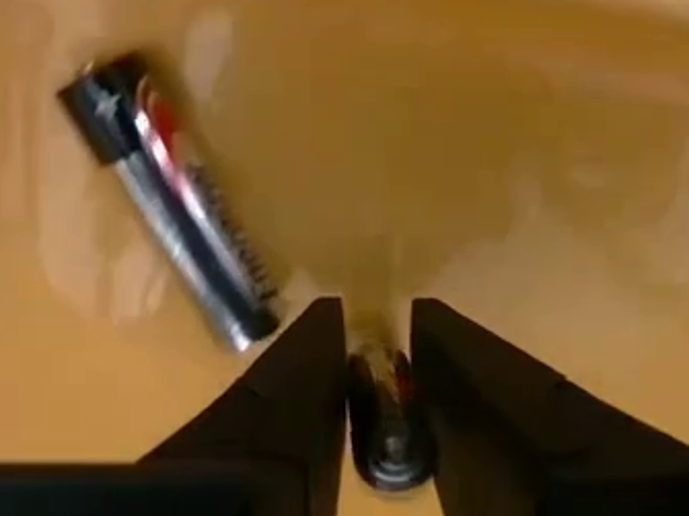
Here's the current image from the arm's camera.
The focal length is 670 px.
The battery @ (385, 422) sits 0.9 in from the gripper's fingertips.
